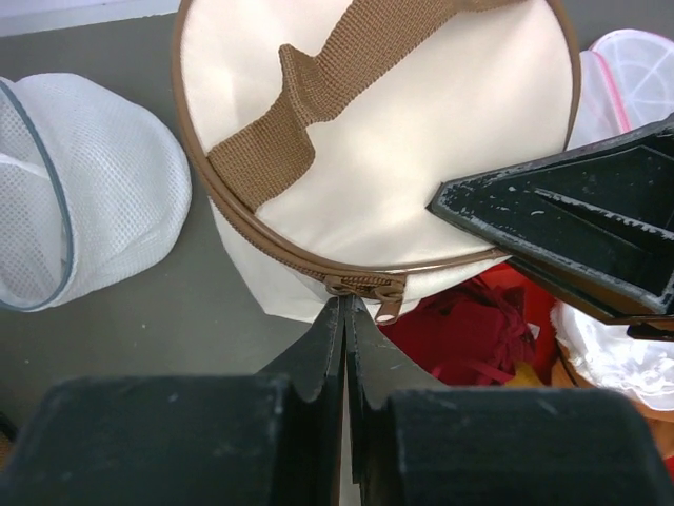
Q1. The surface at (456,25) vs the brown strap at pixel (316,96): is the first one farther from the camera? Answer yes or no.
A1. yes

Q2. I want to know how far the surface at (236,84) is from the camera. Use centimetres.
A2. Around 16 centimetres.

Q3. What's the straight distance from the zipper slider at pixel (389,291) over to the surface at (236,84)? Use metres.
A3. approx 0.10 metres

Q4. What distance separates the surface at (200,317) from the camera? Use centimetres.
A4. Looks like 40 centimetres.

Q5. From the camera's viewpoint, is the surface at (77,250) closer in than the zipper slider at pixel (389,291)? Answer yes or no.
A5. no

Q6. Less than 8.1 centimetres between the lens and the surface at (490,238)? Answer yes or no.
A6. no

